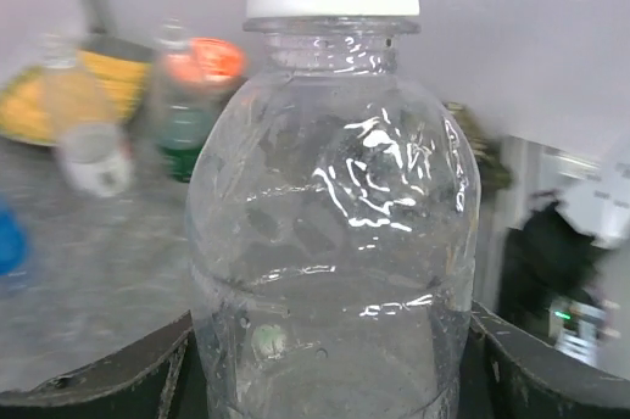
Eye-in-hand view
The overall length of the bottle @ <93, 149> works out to 169 millimeters.
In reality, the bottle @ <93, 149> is 58 millimeters wide.
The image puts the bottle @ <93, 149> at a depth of 472 millimeters.
